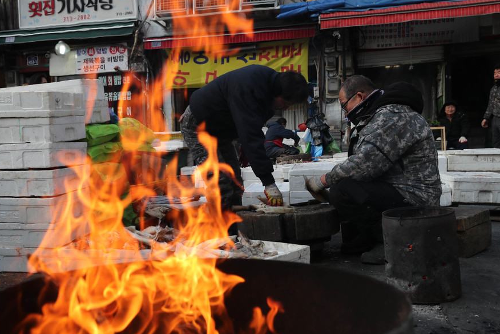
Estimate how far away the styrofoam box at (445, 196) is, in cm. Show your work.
Edges: (444, 183), (444, 206)
Physical size ≈ 27.9 cm
Size in pixels = 206 − 183 = 23 px
Focal length ≈ 480 px
Depth = focal length × physical size ÷ size in pixels = 480 × 27.9 ÷ 23 = 582.3 cm
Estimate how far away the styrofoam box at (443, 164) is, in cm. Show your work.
Edges: (442, 154), (442, 172)
Physical size ≈ 25.6 cm
Size in pixels = 172 − 154 = 18 px
Depth = focal length × physical size ÷ size in pixels = 480 × 25.6 ÷ 18 = 682.7 cm
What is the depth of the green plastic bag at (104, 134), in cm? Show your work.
Edges: (86, 136), (119, 130)
Physical size ≈ 37.0 cm
Size in pixels = √((119 − 86)² + (136 − 130)²) = 34 px
Depth = focal length × physical size ÷ size in pixels = 480 × 37.0 ÷ 34 = 522.4 cm
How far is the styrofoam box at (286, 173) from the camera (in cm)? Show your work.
Edges: (291, 164), (284, 181)
Physical size ≈ 28.6 cm
Size in pixels = √((291 − 284)² + (181 − 164)²) = 18 px
Depth = focal length × physical size ÷ size in pixels = 480 × 28.6 ÷ 18 = 762.7 cm
